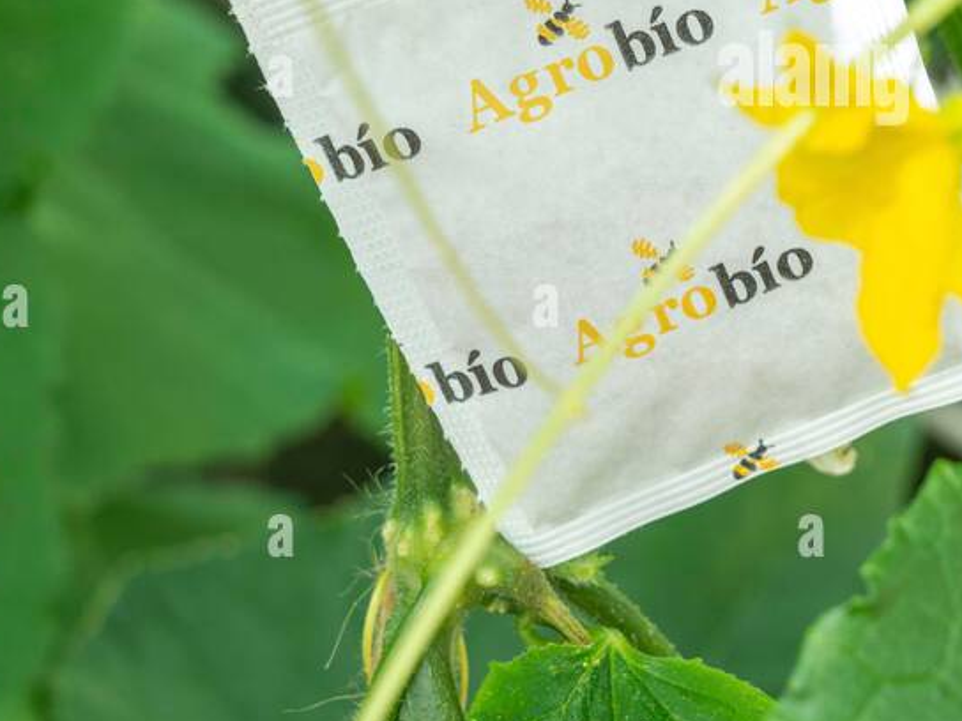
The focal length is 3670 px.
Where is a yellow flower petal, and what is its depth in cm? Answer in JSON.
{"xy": [888, 204], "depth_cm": 29.4}
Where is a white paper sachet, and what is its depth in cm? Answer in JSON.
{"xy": [603, 119], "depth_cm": 33.9}
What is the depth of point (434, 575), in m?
0.345
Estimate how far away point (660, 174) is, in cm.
33.9
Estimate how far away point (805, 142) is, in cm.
29.2
